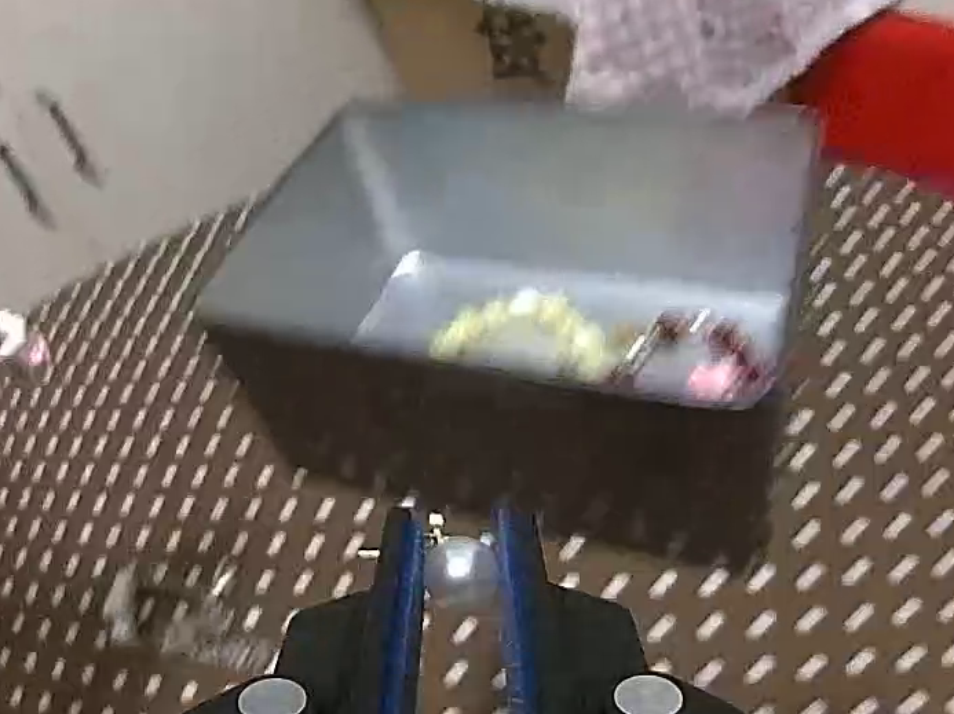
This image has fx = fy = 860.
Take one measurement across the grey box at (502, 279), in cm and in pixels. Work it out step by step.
Actual size ~ 11.3 cm
Edge pixels: (467, 509), (530, 101)
Apparent size = sqrt((530 - 467)**2 + (509 - 101)**2) = 413 px
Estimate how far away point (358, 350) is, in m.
0.18
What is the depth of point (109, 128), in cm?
86.0
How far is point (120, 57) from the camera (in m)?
0.84
